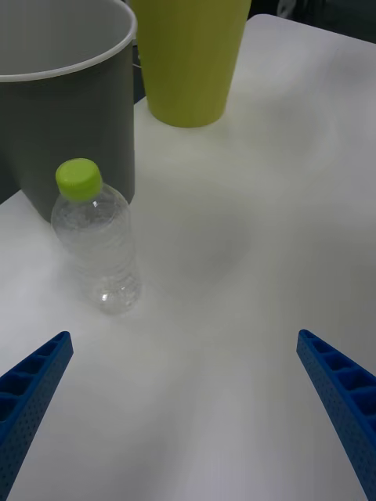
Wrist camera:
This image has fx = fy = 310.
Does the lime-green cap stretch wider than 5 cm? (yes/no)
no
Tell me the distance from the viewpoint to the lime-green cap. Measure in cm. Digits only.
21.7
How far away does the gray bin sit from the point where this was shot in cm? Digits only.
25.8
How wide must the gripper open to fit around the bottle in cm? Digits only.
6.0
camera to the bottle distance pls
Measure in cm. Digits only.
24.3
